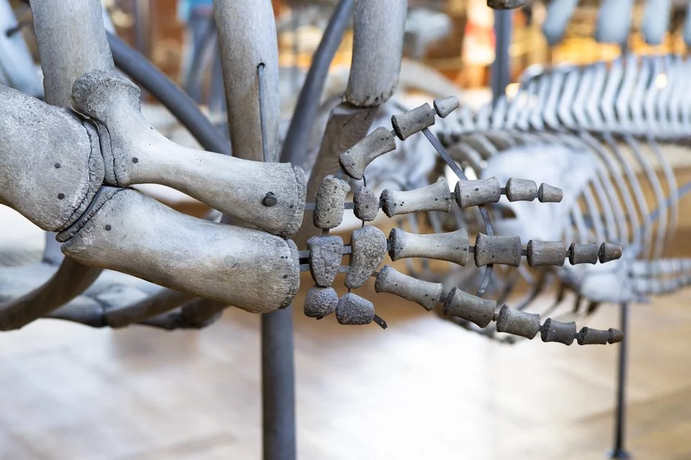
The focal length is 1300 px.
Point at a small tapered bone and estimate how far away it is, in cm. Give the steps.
Position in the image: (430, 246)
Endpoints: (389, 244), (467, 247)
Size in pixels = sqrt((467 - 389)**2 + (247 - 244)**2) = 78 px
True size ~ 18.4 cm
Distance = focal length * true size / size in pixels = 1300 * 18.4 / 78 = 306.7 cm
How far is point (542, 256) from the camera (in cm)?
302.1
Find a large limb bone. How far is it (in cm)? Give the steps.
Position in the image: (185, 164)
Endpoints: (73, 97), (301, 220)
Size in pixels = sqrt((301 - 73)**2 + (220 - 97)**2) = 259 px
True size ~ 56.7 cm
Distance = focal length * true size / size in pixels = 1300 * 56.7 / 259 = 284.6 cm
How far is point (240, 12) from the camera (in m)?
3.141
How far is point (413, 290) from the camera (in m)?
3.028
